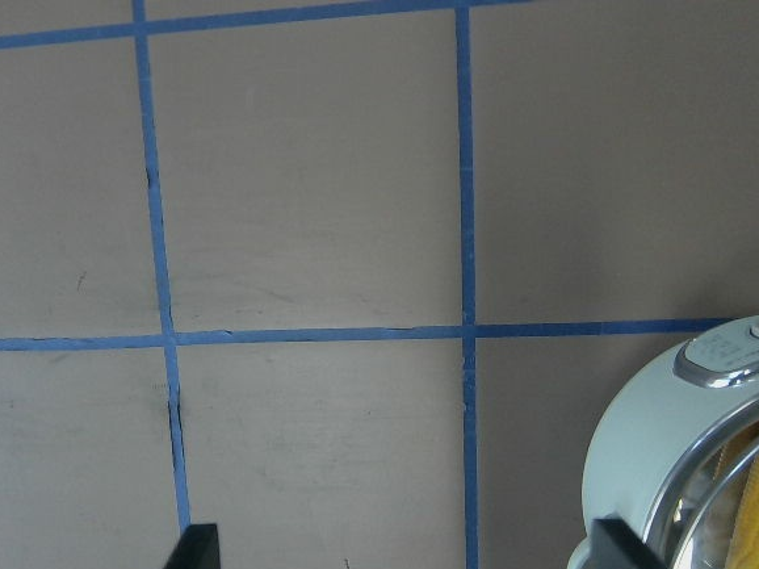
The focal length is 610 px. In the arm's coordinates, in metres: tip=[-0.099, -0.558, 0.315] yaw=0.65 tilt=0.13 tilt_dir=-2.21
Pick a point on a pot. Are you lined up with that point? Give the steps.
Pot: pixel (645, 448)
Going straight down, the gripper lands at: (419, 334)
Gap right in the picture: about 0.137 m
Gap up in the picture: about -0.050 m
Picture right, in the arm's axes = (cos(yaw), sin(yaw)) = (cos(0.65), sin(0.65)) = (0.796, 0.605)
Picture up, in the arm's axes = (-sin(yaw), cos(yaw)) = (-0.605, 0.796)
Move = gap right * picture right + gap up * picture up = 0.137 * (0.796, 0.605) + (-0.050) * (-0.605, 0.796) = (0.139, 0.043) m
Target = tip + move = (-0.099, -0.558) + (0.139, 0.043) = (0.040, -0.515) m
Length of the move = sqrt(0.139^2 + 0.043^2) = 0.145 m
Lined up (within 0.02 m)? 0.145 >= 0.02, so no
